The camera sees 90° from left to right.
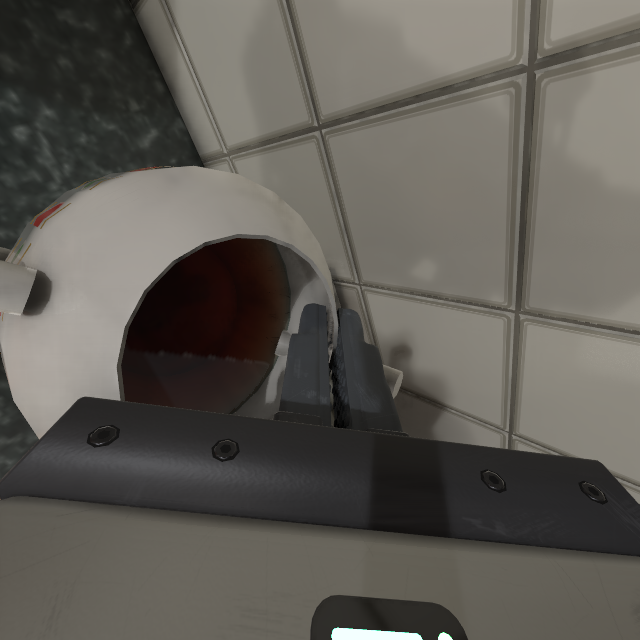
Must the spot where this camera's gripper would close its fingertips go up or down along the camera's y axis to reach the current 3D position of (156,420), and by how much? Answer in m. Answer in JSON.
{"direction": "down", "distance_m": 0.017}

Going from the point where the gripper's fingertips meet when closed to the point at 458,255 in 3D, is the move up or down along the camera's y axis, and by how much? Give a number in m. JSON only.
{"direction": "up", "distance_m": 0.052}

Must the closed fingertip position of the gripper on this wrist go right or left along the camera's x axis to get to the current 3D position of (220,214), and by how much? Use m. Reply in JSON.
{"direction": "left", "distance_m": 0.034}

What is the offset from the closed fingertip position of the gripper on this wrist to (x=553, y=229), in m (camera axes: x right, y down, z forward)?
(0.138, -0.057, 0.041)

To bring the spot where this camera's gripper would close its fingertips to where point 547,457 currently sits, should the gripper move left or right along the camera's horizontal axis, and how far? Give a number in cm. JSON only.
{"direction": "right", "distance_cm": 4.5}

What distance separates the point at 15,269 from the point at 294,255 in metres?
0.109

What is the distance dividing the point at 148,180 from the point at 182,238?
0.024 m

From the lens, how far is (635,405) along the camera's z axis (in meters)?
0.222

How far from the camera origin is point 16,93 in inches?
11.22

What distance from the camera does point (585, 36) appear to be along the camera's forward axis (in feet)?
0.466

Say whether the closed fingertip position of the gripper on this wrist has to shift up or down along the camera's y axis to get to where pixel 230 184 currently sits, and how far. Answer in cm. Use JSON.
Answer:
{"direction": "up", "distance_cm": 4.8}

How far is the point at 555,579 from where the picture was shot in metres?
0.046

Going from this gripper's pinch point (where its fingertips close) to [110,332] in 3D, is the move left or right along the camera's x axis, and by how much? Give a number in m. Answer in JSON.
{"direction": "left", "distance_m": 0.056}

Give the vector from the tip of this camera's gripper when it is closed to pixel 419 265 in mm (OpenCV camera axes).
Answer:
(82, -49, 123)

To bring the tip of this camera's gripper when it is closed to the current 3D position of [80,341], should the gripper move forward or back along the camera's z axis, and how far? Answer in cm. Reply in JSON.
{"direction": "back", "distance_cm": 7.3}

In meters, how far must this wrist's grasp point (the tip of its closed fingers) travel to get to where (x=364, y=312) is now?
0.221

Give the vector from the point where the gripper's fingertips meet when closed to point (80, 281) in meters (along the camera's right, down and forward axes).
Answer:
(-0.065, -0.012, -0.072)

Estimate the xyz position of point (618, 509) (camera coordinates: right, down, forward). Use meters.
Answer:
(0.056, 0.036, 0.060)

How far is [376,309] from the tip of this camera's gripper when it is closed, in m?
0.206
